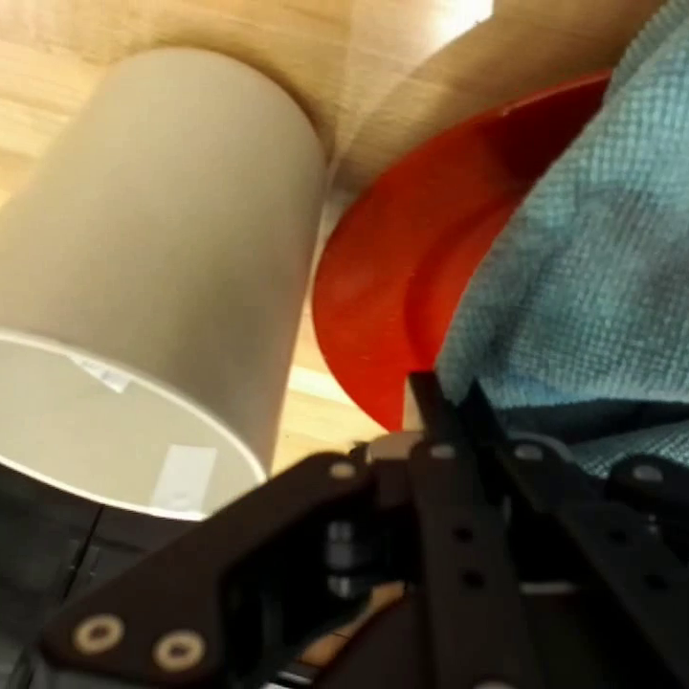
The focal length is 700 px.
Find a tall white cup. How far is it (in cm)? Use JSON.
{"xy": [92, 350], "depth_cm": 14.7}
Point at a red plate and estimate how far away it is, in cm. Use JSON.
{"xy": [415, 233], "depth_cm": 23.5}
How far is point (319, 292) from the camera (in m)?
0.268
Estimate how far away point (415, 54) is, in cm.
20.9
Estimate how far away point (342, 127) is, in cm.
23.7
